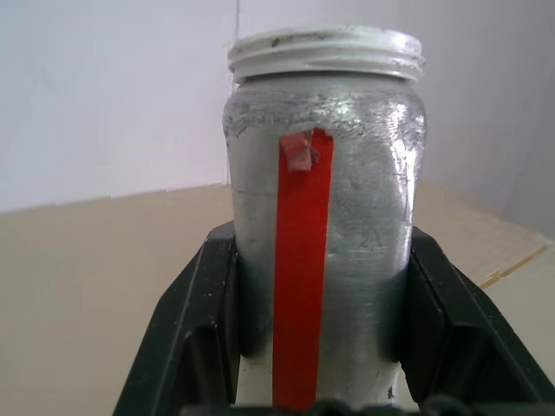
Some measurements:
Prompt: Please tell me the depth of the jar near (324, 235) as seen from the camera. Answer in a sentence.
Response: From the lens, the jar near (324, 235) is about 2.4 in away.

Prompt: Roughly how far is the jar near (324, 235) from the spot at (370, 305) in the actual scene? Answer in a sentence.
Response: A string stretched from the jar near (324, 235) to the spot at (370, 305) would measure 0.7 in.

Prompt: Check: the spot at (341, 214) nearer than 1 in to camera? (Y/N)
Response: N

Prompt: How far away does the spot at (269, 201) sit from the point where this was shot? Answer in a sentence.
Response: The spot at (269, 201) sits 2.5 in from the camera.

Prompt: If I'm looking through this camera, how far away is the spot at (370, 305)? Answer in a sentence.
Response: Along the camera's viewing axis, the spot at (370, 305) is 2.6 in out.

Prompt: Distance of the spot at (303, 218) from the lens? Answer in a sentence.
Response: The camera's distance to the spot at (303, 218) comes out to 2.4 in.

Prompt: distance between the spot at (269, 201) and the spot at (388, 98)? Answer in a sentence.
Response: The segment joining the spot at (269, 201) and the spot at (388, 98) has a length of 1.1 in.

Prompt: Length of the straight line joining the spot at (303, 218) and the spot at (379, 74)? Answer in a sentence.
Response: The segment joining the spot at (303, 218) and the spot at (379, 74) has a length of 1.2 in.

